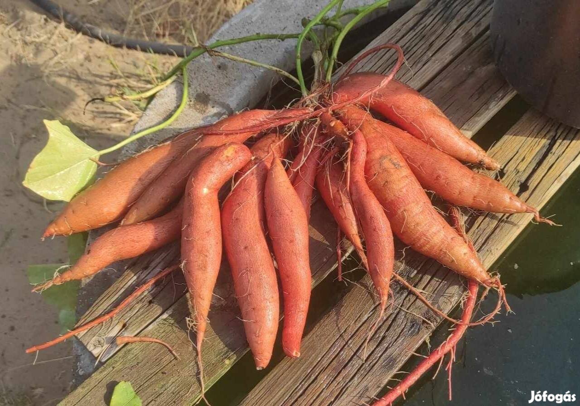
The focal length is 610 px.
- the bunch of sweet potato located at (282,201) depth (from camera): 22.2 inches
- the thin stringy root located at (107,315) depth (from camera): 22.8 inches
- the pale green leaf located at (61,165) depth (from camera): 23.7 inches
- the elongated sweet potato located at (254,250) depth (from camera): 22.0 inches
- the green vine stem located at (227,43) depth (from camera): 25.1 inches
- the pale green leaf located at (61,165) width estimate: 2.8 inches
